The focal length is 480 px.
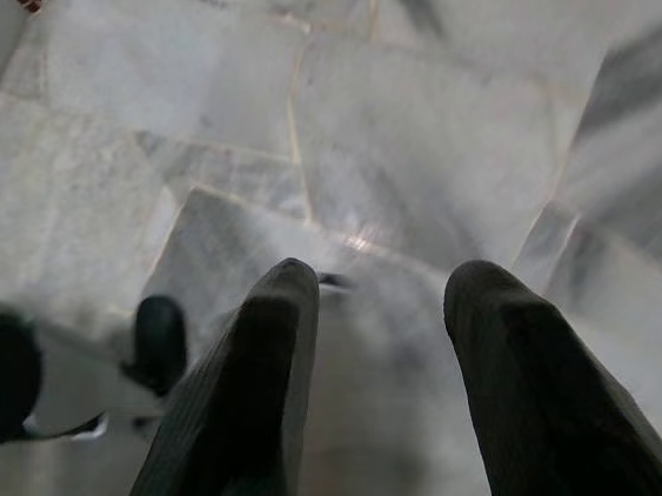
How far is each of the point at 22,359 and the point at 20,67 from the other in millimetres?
561

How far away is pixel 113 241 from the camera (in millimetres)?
666

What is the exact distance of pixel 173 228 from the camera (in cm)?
66.1

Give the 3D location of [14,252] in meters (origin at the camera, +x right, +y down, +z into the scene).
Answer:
(-0.444, 0.006, 0.675)

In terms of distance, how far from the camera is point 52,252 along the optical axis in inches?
26.41

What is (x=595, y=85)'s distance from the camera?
2.103 ft

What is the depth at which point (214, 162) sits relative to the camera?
665 millimetres

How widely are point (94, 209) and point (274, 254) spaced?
26.3 centimetres

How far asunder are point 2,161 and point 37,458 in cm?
41.6

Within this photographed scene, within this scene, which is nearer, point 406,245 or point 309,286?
point 309,286

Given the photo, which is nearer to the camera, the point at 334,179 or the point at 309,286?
the point at 309,286

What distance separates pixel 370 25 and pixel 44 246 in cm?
55.3

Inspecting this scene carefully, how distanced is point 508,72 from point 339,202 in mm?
295

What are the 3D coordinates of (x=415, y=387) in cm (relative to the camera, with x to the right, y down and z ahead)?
(11.2, 18.4, 62.2)

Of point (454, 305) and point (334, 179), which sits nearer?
point (454, 305)

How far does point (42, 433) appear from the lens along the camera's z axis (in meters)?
0.350

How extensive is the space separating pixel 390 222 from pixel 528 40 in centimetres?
31.7

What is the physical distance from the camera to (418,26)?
0.662 meters

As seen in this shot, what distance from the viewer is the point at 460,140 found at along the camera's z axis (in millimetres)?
647

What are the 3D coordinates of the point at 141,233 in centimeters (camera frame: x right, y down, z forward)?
(-26.2, -2.0, 66.4)

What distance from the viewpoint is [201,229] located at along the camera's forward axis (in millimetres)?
658
